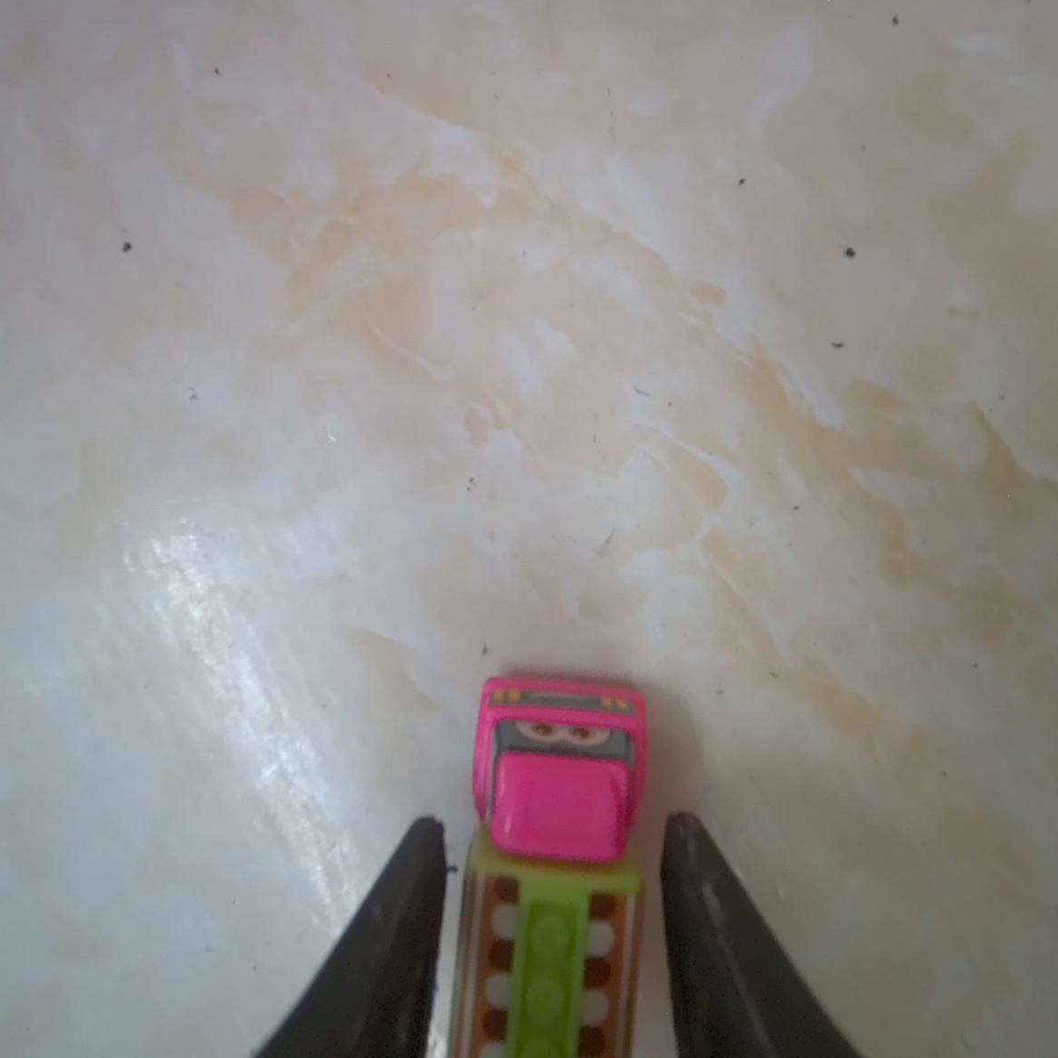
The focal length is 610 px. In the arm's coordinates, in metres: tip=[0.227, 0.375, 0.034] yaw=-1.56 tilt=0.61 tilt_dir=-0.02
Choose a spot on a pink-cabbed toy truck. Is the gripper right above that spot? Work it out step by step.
Pink-cabbed toy truck: pixel (553, 792)
Where the gripper would land: (550, 853)
Offset right in the image ≈ 0.000 m
Offset up in the image ≈ 0.010 m
Image right, in the arm's axes = (cos(yaw), sin(yaw)) = (cos(-1.56), sin(-1.56)) = (0.011, -1.000)
Image up, in the arm's axes = (-sin(yaw), cos(yaw)) = (1.000, 0.011)
Move = offset right × image right + offset up × image up = 0.000 × (0.011, -1.000) + 0.010 × (1.000, 0.011) = (0.010, 0.000) m
Target = tip + move = (0.227, 0.375) + (0.010, 0.000) = (0.237, 0.375) m
Length of the move = √(0.010² + 0.000²) = 0.010 m
Lined up (within 0.02 m)? 0.010 < 0.02, so yes
